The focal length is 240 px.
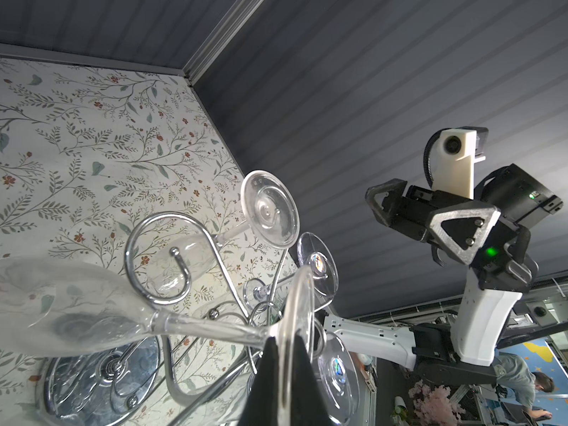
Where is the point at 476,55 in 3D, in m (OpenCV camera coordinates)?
(0.430, -0.329, 0.534)

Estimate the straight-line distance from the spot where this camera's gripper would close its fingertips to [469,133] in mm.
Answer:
313

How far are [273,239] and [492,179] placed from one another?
33.5cm

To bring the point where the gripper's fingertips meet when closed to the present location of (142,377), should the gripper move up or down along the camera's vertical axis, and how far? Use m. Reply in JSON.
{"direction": "down", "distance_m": 0.188}

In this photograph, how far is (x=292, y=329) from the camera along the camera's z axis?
0.092 metres

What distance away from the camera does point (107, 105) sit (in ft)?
1.666

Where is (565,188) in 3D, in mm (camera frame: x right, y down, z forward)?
(657, -53, 558)

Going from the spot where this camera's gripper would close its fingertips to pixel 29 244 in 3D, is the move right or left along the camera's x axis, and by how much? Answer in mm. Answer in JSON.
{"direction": "left", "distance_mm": 361}

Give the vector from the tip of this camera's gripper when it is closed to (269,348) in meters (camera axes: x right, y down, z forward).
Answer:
(-0.004, -0.007, -0.010)

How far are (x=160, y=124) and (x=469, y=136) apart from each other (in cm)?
63.1

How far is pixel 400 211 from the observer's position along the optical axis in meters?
0.355

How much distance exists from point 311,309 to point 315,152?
0.696 metres

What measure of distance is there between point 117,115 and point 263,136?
1.335ft

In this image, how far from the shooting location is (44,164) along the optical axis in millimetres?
384

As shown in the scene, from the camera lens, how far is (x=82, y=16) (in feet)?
1.501

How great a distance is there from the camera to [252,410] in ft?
0.196

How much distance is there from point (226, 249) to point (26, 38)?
53.7 centimetres

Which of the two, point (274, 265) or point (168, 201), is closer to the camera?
point (168, 201)

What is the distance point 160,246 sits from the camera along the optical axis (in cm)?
48.5

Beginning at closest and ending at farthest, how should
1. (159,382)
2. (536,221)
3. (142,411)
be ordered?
(536,221), (142,411), (159,382)

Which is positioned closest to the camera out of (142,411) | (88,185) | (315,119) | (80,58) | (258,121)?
(142,411)

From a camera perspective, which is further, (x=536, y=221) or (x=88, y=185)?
(x=88, y=185)

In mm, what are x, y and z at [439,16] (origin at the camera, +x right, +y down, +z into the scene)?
(348, -410, 534)

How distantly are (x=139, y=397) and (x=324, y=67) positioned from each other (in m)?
0.773

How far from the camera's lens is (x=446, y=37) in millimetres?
541

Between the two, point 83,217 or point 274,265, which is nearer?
point 83,217

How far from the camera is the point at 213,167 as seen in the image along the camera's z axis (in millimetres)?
693
